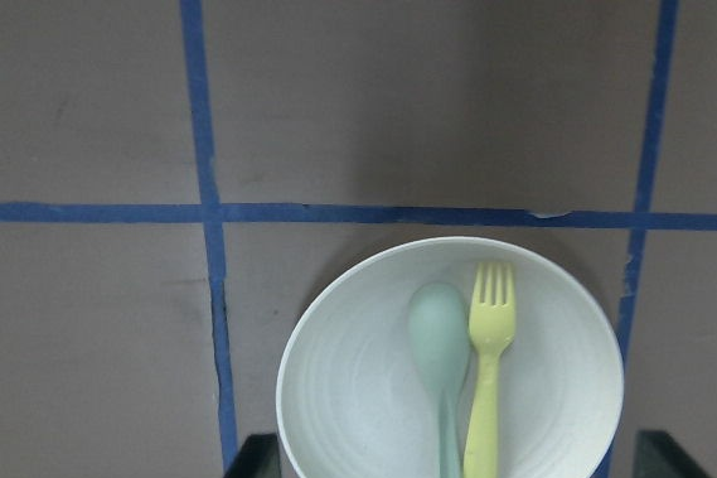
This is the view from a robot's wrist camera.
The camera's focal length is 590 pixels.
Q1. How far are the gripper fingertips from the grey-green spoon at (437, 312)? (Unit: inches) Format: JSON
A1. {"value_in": 7.2}

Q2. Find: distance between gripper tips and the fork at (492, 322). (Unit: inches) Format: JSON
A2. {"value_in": 7.0}

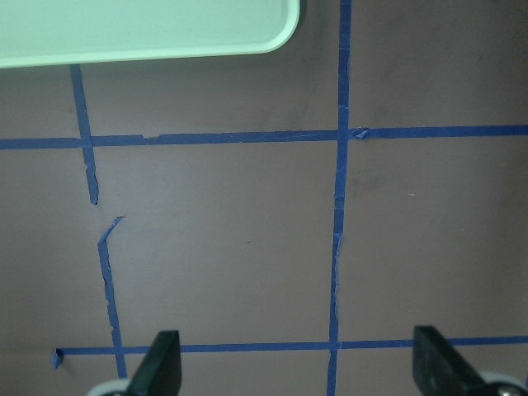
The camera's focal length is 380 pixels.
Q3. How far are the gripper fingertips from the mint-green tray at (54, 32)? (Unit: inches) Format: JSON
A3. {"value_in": 13.1}

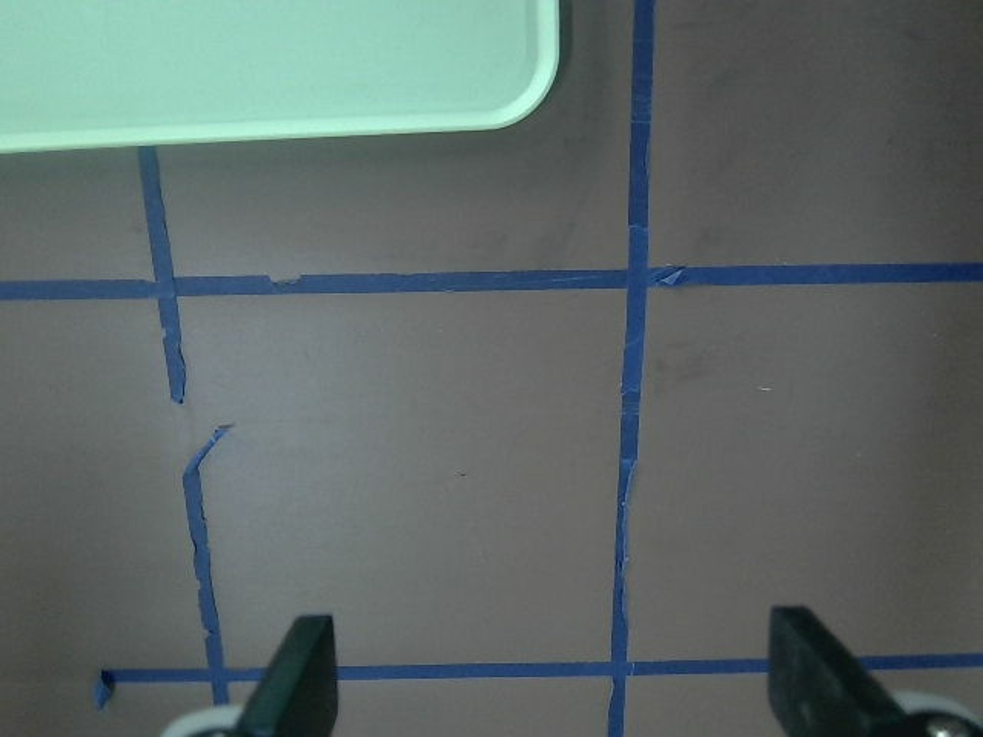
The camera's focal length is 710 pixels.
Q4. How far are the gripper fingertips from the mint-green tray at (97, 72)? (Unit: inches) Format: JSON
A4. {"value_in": 13.2}

